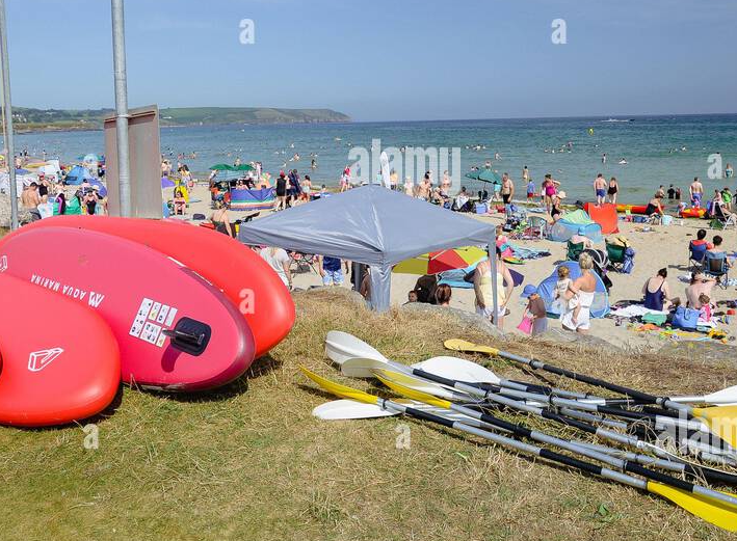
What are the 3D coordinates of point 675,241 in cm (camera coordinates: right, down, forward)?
(962, -93, 2075)

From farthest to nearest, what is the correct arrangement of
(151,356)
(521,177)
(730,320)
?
(521,177)
(730,320)
(151,356)

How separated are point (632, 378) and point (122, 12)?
20.8 feet

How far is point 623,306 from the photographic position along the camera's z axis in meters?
13.1

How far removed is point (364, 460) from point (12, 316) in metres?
2.87

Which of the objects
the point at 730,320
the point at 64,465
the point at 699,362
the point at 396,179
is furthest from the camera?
the point at 396,179

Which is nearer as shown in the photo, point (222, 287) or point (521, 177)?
point (222, 287)

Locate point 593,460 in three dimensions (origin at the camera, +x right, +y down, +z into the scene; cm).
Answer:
(147, 123, 447)

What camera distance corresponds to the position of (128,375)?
5521 millimetres

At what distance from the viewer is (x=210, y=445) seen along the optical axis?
16.0ft

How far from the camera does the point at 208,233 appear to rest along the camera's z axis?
6.32 meters

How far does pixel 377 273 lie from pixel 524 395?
401cm

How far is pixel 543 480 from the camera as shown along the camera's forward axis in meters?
4.36

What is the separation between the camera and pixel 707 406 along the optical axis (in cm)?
509

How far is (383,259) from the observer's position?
27.9ft

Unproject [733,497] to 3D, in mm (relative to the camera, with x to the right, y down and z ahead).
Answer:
(2079, 1287, 3864)

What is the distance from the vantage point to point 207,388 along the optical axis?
534 centimetres

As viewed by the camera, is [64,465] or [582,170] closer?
[64,465]

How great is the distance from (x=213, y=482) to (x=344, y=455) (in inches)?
34.4

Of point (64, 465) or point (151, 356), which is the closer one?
point (64, 465)

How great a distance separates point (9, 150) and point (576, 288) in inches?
335

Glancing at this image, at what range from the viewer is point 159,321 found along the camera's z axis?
5.33 meters

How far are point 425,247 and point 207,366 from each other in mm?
4129
